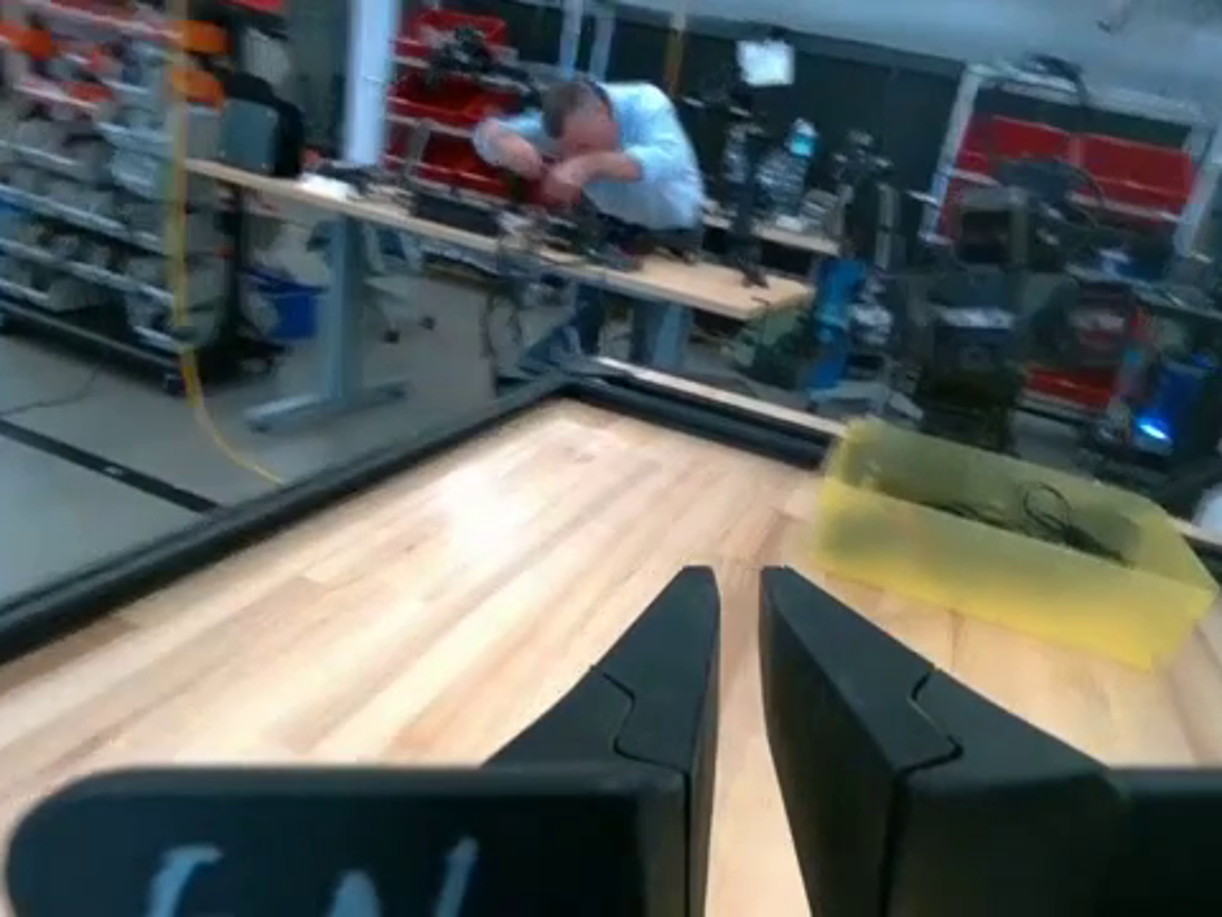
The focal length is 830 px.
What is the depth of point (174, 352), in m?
2.853
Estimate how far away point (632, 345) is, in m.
2.588
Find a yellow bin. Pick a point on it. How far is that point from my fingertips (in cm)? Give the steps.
Where the fingertips would meet: at (745, 611), depth: about 11.0 cm
Yellow bin: at (1006, 546), depth: about 52.9 cm
Forward = object depth - fingertip depth = 52.9 - 11.0 = 41.9 cm
Right of the fingertips: about 20.7 cm
Down from the fingertips: about 3.2 cm
Total distance = sqrt(forward^2 + right^2 + down^2) = sqrt(41.9^2 + 20.7^2 + 3.2^2) = 46.8 cm
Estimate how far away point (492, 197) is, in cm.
257.5
